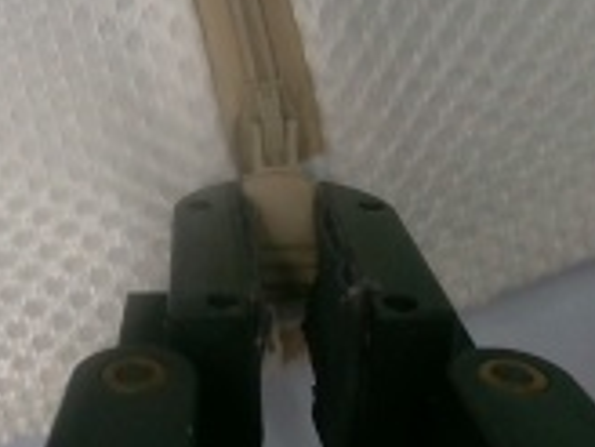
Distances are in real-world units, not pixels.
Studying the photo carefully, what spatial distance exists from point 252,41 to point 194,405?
6.7cm

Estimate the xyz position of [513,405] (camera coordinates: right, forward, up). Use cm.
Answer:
(1.8, 6.9, -1.5)

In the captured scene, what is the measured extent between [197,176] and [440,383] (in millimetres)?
53

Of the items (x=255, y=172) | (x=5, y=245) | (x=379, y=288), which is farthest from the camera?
(x=5, y=245)

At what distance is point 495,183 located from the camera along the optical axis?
13.3cm

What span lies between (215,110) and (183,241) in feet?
0.102

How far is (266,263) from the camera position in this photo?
9.7 centimetres

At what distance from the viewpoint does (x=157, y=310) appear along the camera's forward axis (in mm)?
83

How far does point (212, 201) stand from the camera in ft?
0.313

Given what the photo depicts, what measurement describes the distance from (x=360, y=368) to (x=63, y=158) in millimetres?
69

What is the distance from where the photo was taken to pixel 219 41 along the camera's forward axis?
11.6 centimetres

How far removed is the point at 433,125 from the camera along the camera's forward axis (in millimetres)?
131

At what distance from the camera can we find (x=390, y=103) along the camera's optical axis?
0.130 metres

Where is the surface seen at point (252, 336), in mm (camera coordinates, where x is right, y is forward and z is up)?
(-4, 75, -11)

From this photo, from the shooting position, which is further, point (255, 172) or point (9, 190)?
point (9, 190)

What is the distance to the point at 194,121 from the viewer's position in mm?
114

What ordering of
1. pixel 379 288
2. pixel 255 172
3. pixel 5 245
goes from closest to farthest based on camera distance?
pixel 379 288, pixel 255 172, pixel 5 245

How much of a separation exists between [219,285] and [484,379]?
0.026 meters

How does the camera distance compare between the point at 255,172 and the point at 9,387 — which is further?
the point at 9,387

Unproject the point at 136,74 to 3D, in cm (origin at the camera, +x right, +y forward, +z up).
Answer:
(-2.6, 12.4, 2.4)

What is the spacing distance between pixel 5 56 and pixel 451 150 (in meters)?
0.074

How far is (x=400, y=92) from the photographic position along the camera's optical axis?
13.0 cm

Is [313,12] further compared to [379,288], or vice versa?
[313,12]
